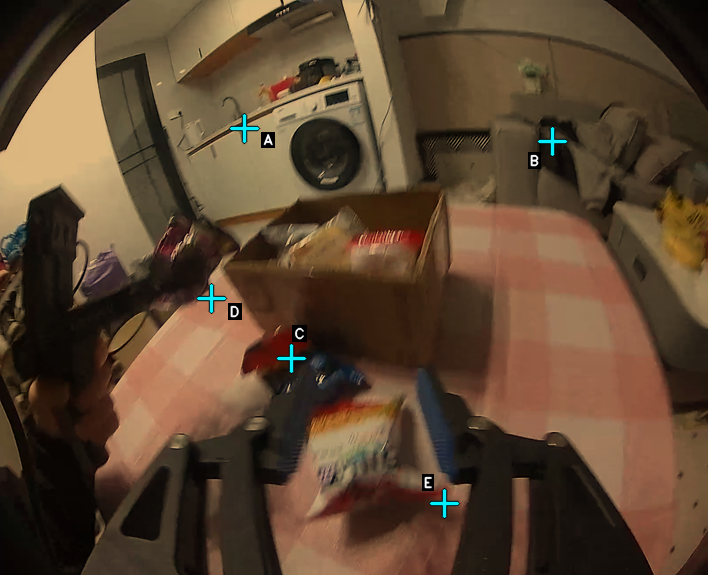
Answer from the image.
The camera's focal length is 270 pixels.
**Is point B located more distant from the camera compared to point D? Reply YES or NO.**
YES

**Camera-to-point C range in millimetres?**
approx. 248 millimetres

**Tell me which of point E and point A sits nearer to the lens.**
point E

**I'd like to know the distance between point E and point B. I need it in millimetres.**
approx. 1537 millimetres

